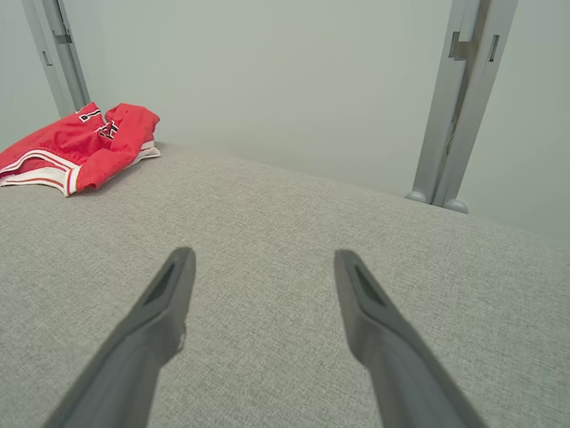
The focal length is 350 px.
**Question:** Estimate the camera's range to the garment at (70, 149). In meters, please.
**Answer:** 0.456 m.

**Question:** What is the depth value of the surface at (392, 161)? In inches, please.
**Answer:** 26.7 in.

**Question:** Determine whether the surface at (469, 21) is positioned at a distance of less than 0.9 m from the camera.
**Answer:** Yes.

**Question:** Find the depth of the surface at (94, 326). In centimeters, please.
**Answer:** 23.0 cm.

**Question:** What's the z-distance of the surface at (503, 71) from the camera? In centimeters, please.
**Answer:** 53.8 cm.

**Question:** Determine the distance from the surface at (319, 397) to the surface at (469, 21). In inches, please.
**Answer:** 22.2 in.

